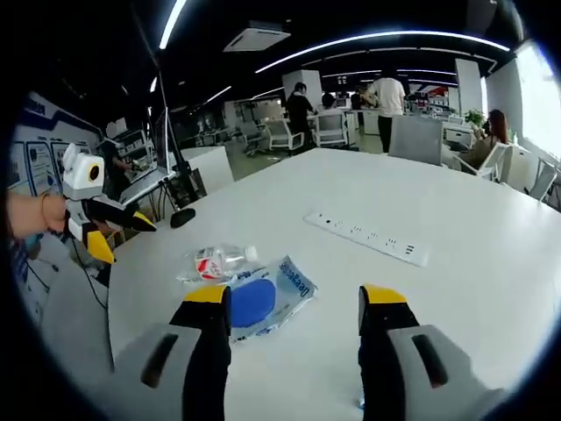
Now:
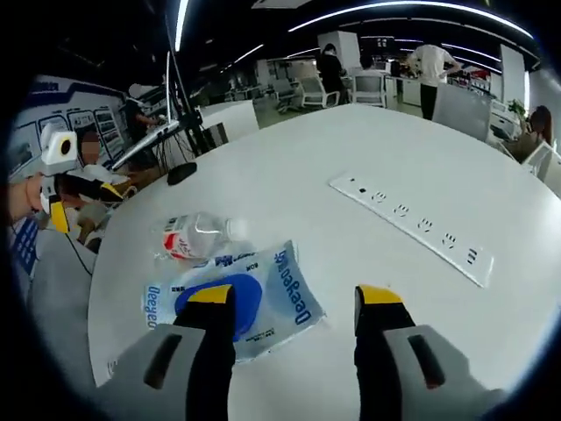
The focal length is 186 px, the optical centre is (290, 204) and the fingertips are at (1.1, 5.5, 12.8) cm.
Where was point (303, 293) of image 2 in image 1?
[302, 279]
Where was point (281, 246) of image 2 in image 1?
[282, 260]
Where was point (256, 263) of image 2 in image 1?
[267, 272]
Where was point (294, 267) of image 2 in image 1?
[294, 268]
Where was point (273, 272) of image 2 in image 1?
[280, 275]
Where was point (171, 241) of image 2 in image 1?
[204, 265]
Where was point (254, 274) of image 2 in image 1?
[268, 278]
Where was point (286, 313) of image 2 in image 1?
[293, 293]
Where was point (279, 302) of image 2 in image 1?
[287, 289]
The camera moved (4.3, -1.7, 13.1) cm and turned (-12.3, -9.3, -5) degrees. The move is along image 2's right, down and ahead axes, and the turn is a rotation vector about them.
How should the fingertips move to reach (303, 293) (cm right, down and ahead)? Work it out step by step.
In image 1: (302, 279)
Lens distortion: small
Corrected for the turn = (302, 279) rotated by (12.3, 9.3, 5) degrees = (327, 239)
Parallax in y = 239 - 293 = -54 px
Pixels from centre = 239 - 204 = 35 px
Depth = (focal length * move down - pixels from centre * move ahead) / parallax = (186 * (-1.7) - 35 * 13.1) / (-54) = (-316.2 - 458.5) / (-54) = -774.7 / (-54) = 14.3 cm
Right of the camera: about 1.1 cm
Down from the camera: about 7.5 cm
Offset = (right, down, depth) - fingertips = (1.1, 7.5, 14.3) - (1.1, 5.5, 12.8) = (0.0, 2.0, 1.5) cm
Would the fingertips close on that exact spot? no
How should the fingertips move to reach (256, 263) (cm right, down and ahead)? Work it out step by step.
In image 1: (267, 272)
Lens distortion: small
Corrected for the turn = (267, 272) rotated by (12.3, 9.3, 5) degrees = (294, 228)
Parallax in x = 294 - 256 = 38 px
Pixels from centre = 294 - 290 = 4 px
Depth = (focal length * move right - pixels from centre * move ahead) / parallax = (186 * 4.3 - 4 * 13.1) / 38 = (799.8 - 52.4) / 38 = 747.4 / 38 = 19.7 cm
Right of the camera: about -3.8 cm
Down from the camera: about 6.6 cm
Offset = (right, down, depth) - fingertips = (-3.8, 6.6, 19.7) - (1.1, 5.5, 12.8) = (-4.9, 1.1, 6.9) cm
Would the fingertips close on that exact spot? no
